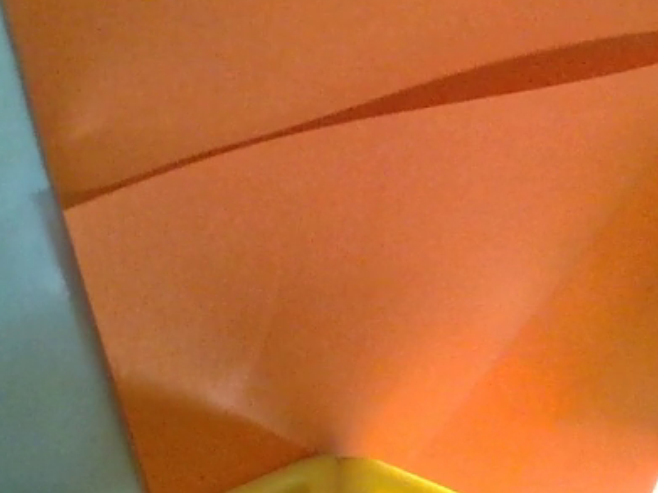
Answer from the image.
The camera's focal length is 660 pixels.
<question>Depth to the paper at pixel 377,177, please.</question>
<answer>~75 millimetres</answer>
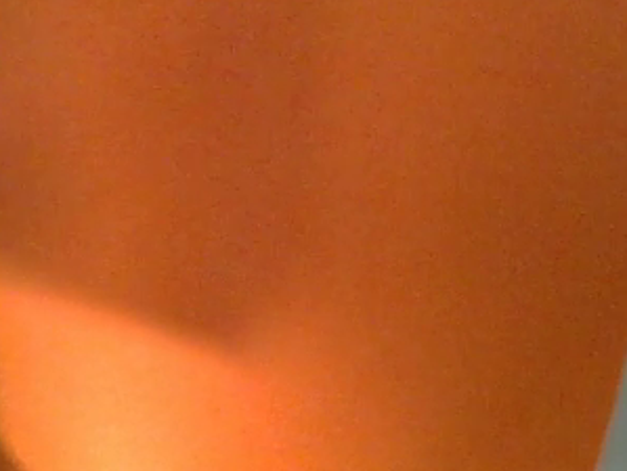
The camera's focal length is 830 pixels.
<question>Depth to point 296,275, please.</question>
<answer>~97 millimetres</answer>
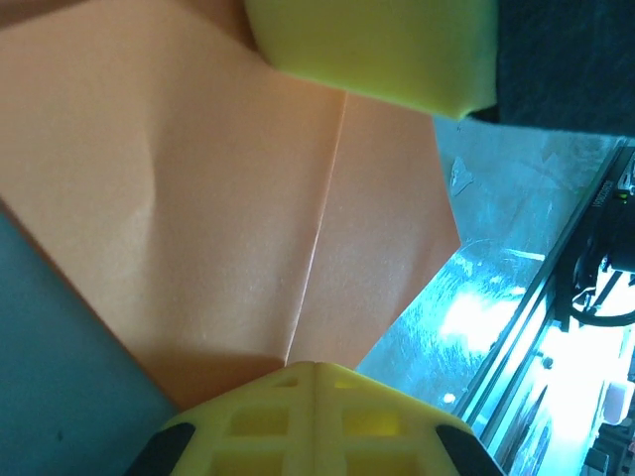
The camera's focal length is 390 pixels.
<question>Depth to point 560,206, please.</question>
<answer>~239 millimetres</answer>
